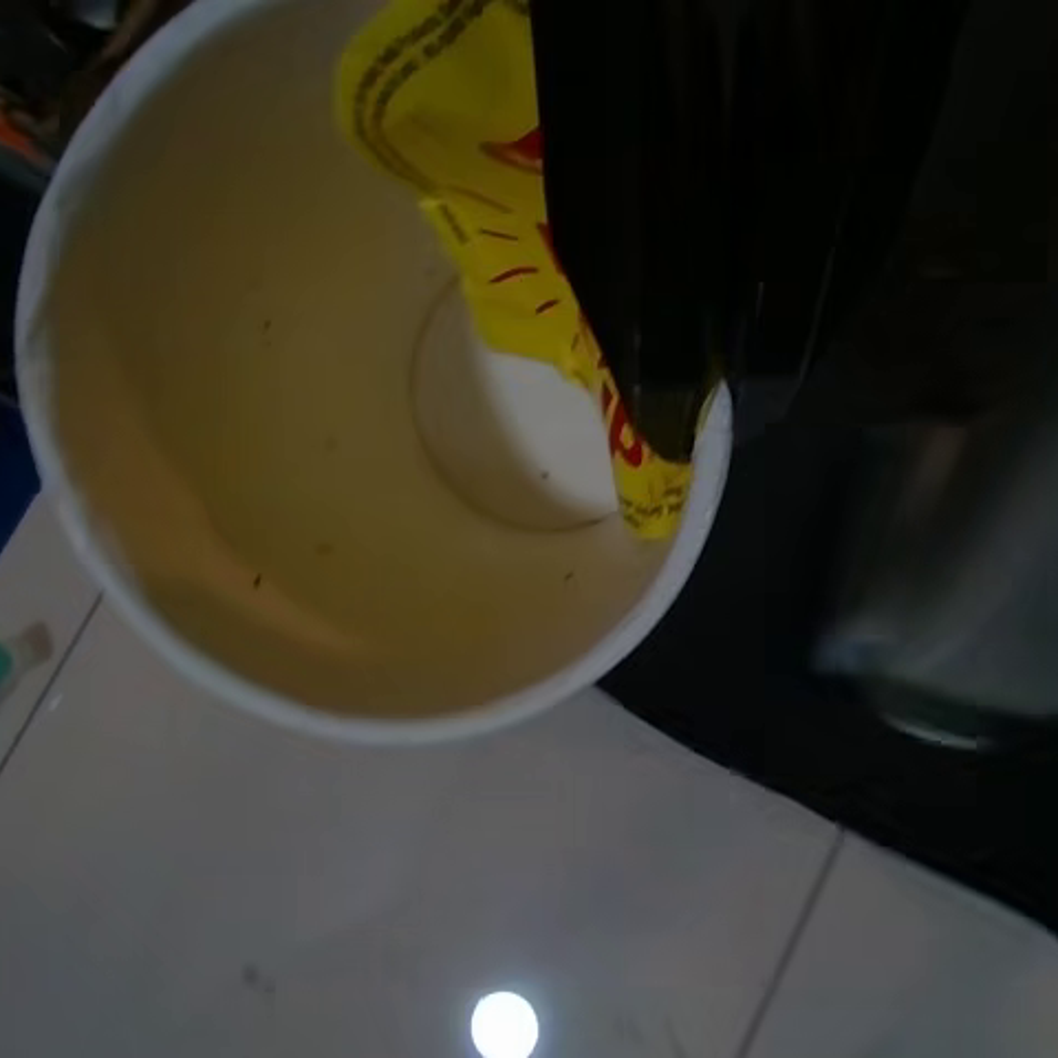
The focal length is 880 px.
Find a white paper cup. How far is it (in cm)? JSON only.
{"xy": [239, 552], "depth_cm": 12.8}
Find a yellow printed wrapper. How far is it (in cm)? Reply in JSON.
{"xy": [435, 93], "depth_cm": 8.4}
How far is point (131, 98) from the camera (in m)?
0.09
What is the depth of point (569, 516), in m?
0.17
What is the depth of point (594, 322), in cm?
8.0
